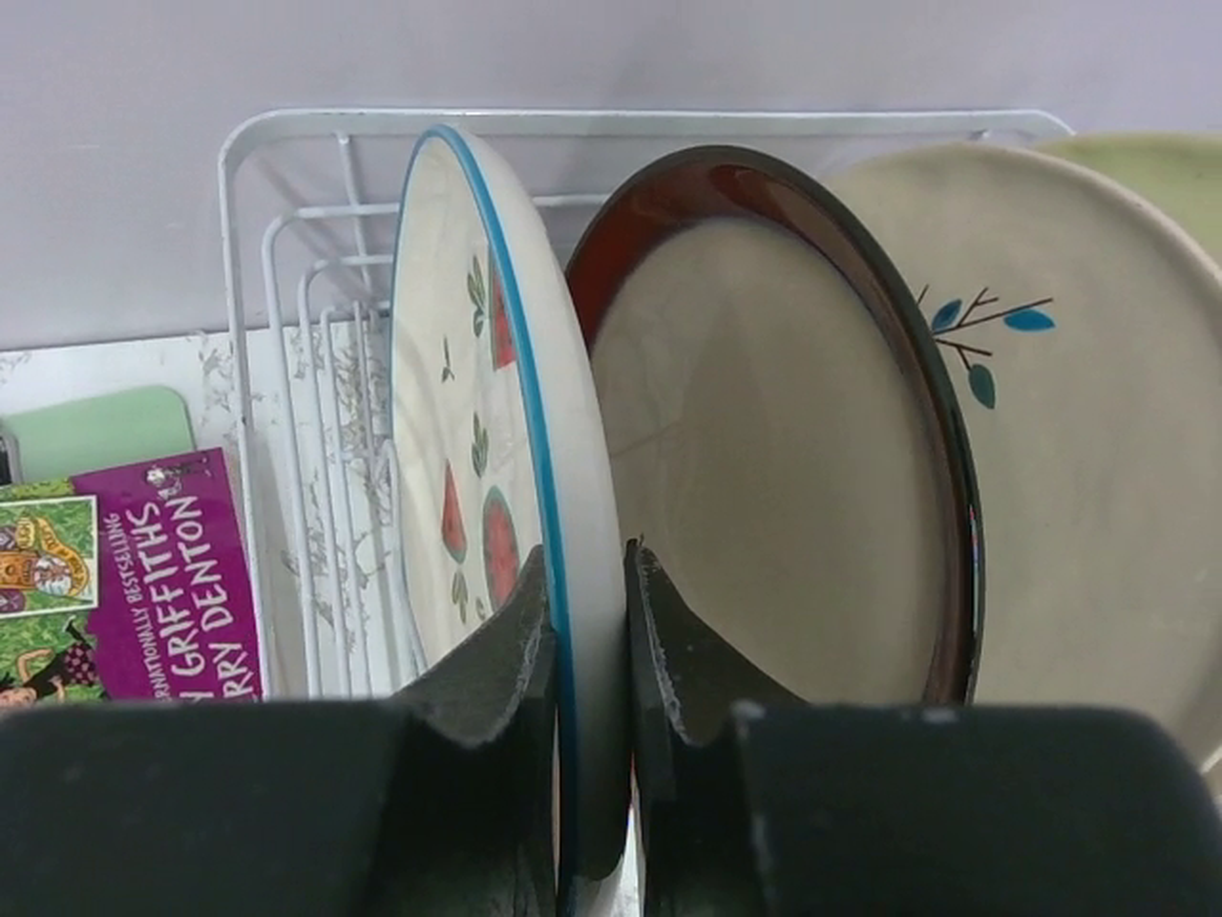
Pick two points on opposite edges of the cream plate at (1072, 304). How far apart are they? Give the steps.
True size: about 14.9 cm
Opposite edges: (1001, 150), (1167, 726)
Size in the image = sqrt((1167 - 1001)^2 + (726 - 150)^2) = 599 px
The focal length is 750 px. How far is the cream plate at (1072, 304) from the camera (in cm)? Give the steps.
Depth = focal length * true size / size in the image = 750 * 14.9 / 599 = 18.7 cm
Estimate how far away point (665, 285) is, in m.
0.229
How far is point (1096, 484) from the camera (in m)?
0.183
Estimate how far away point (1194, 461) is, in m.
0.166
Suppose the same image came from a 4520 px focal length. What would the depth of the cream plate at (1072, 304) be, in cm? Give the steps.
Depth = focal length * true size / size in the image = 4520 * 14.9 / 599 = 112.4 cm
